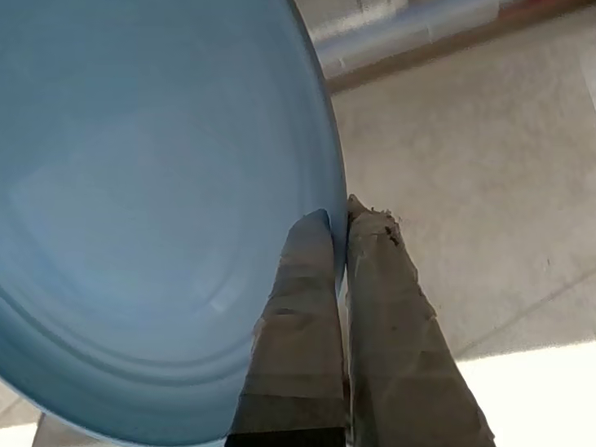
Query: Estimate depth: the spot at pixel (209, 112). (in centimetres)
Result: 16.3 cm.
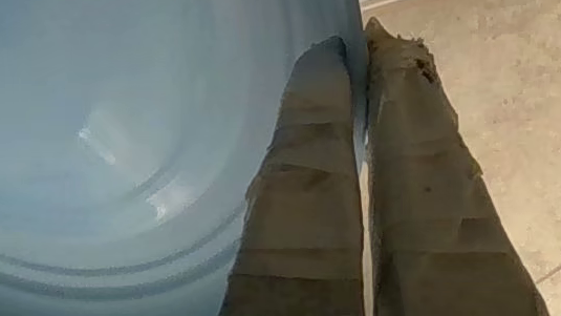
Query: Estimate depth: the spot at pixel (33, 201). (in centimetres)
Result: 19.7 cm.
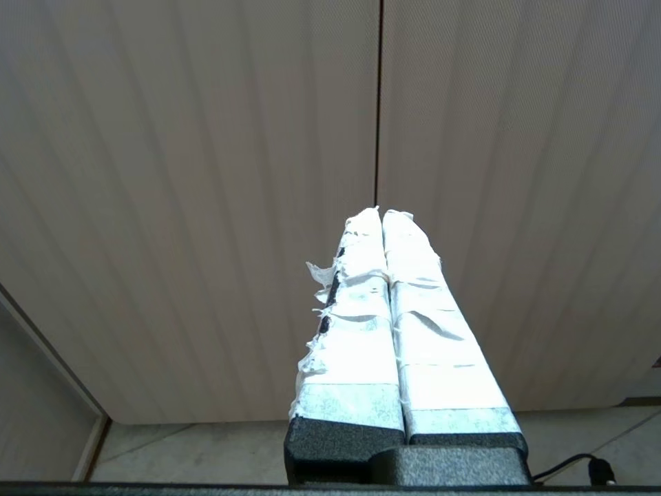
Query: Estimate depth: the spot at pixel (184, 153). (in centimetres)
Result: 38.9 cm.
